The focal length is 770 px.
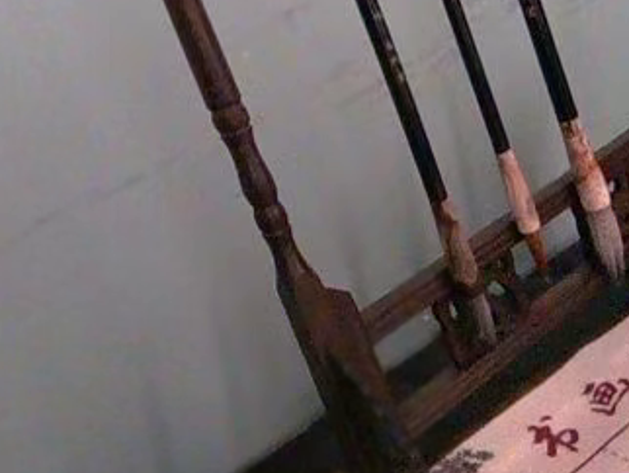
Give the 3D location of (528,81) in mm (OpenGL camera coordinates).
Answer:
(126, 93, -472)

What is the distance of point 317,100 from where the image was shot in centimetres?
40.7

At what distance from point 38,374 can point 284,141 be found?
0.17m

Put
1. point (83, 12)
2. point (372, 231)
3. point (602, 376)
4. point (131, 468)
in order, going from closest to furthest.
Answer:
1. point (602, 376)
2. point (83, 12)
3. point (131, 468)
4. point (372, 231)

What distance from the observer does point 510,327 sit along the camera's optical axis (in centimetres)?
30.9

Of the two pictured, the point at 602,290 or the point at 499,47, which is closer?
the point at 602,290

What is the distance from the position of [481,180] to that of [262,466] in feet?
0.70

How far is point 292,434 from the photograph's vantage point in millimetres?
433

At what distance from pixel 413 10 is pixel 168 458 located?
27.3cm

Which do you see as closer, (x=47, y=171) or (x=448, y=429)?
(x=448, y=429)

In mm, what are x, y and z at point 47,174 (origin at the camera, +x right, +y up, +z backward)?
(-124, 28, -347)

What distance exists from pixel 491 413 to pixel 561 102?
0.12 m

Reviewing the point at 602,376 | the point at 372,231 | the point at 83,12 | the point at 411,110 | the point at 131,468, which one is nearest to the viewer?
the point at 411,110

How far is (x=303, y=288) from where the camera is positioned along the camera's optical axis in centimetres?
23.3

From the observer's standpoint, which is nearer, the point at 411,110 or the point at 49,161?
the point at 411,110

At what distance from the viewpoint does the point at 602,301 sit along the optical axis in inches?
13.55

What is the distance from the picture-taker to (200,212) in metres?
0.39

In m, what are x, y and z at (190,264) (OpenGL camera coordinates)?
(-0.063, -0.014, -0.388)

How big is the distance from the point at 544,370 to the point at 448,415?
43 millimetres

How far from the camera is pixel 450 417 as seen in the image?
31.7 cm

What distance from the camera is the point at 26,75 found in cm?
33.2

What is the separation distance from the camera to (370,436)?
0.24 metres

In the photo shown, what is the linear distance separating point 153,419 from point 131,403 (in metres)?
0.01
